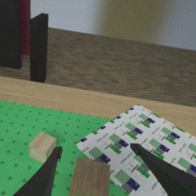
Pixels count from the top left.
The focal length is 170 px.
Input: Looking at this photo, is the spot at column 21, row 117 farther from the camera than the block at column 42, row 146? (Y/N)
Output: Y
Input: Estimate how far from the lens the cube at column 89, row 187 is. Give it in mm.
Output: Its depth is about 189mm.
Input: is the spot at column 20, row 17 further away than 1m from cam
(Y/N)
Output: Y
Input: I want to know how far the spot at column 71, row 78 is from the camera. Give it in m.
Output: 2.271m from the camera.
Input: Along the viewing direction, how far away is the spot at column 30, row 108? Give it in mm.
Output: The camera is 336mm from the spot at column 30, row 108.
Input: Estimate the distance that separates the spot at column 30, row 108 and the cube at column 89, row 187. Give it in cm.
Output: Somewhere around 20.8cm.
